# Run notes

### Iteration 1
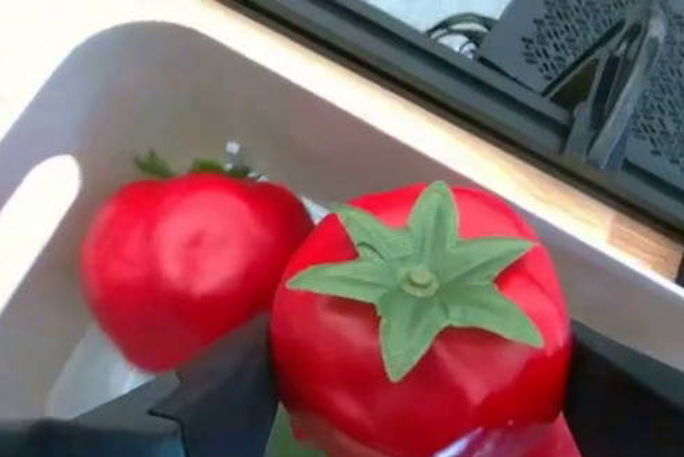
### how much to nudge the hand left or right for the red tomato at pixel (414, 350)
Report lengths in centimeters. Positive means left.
0.5


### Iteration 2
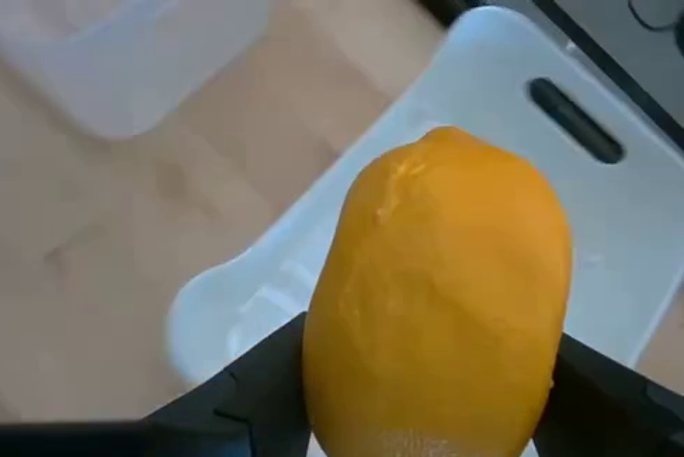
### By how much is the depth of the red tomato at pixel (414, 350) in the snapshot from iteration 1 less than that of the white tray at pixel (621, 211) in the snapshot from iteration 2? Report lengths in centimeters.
15.4

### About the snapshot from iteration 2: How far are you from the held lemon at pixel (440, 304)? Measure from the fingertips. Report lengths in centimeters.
3.8


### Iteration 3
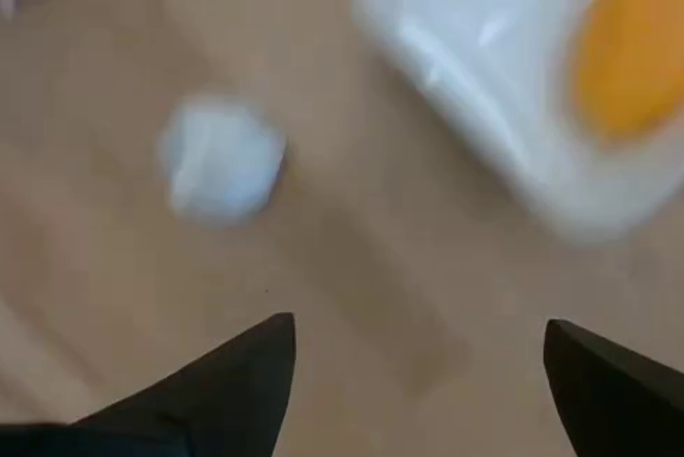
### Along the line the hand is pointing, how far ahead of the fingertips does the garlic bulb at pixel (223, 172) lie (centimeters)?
11.7


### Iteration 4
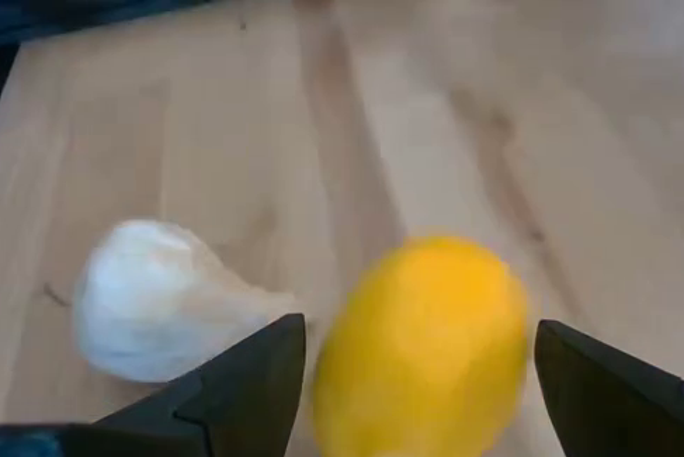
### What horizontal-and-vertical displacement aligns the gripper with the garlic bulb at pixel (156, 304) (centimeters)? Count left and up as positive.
[7.0, 0.2]

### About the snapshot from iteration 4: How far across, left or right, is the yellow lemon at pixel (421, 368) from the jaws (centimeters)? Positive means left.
0.3

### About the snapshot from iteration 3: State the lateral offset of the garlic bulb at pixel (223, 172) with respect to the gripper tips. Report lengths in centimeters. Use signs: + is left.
8.5

